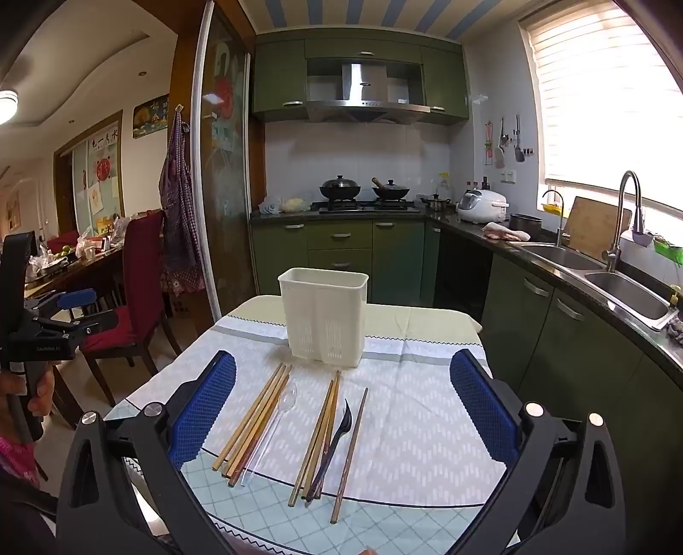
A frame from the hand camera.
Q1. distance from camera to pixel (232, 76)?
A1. ~47.9 inches

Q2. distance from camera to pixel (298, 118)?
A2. ~77.2 inches

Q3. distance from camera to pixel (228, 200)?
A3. ~57.1 inches

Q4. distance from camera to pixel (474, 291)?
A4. ~47.0 inches

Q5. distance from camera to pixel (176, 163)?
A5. ~42.8 inches

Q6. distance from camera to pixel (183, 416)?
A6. ~2.5 inches

